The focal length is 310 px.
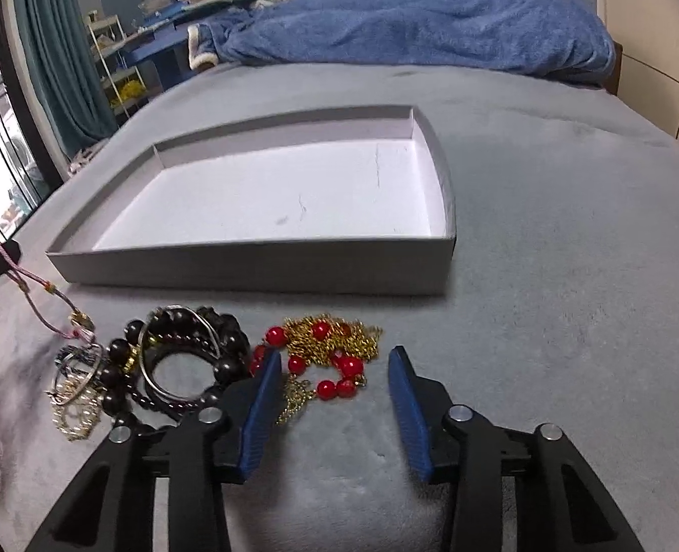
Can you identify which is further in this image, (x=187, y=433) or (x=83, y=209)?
(x=83, y=209)

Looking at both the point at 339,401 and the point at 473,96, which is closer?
the point at 339,401

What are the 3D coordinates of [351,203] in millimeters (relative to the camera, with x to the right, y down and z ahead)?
(8, -49, 206)

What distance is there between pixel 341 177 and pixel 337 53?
792mm

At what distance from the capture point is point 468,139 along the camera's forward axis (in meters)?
0.274

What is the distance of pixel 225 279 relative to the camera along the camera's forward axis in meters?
0.154

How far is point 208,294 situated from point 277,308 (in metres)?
0.045

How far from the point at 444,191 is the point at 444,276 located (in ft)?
0.170

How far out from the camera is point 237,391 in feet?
0.278

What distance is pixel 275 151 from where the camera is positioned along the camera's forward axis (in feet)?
0.924

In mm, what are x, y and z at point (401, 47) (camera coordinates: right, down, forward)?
(183, -657, 702)

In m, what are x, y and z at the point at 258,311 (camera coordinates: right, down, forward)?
(-0.041, 0.018, 0.153)

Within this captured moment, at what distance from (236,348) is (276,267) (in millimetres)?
42

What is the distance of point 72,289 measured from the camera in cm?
18.9

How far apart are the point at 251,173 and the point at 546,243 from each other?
0.240 meters

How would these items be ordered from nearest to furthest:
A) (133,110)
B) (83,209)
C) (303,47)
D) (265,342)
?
(265,342) < (83,209) < (303,47) < (133,110)

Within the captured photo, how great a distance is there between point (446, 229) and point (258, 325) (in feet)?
0.339

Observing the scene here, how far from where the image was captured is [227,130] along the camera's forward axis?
0.912 ft

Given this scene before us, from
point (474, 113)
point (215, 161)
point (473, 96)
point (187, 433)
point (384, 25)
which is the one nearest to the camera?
point (187, 433)

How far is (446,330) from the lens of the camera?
5.26 inches

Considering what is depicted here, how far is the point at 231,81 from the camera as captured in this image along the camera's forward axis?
704 mm

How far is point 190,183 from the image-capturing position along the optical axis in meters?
0.266

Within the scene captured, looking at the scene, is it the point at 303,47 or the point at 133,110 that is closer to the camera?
the point at 303,47
